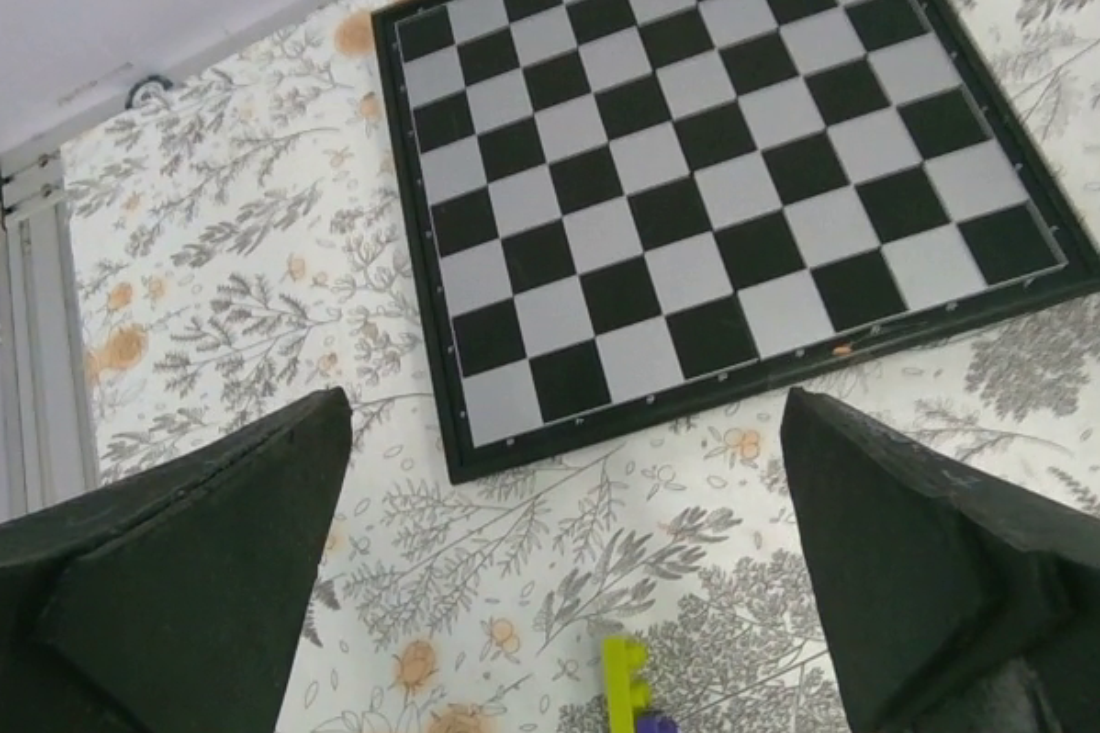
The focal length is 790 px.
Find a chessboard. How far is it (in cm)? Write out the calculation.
Position in the image: (731, 199)
Endpoints: (411, 237), (984, 64)
Size in the image = sqrt((984 - 411)^2 + (237 - 64)^2) = 599 px
True size ≈ 31.3 cm
Distance = focal length * true size / size in the image = 790 * 31.3 / 599 = 41.3 cm
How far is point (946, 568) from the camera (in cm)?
8.4
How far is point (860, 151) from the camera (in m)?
0.396
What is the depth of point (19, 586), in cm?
6.4
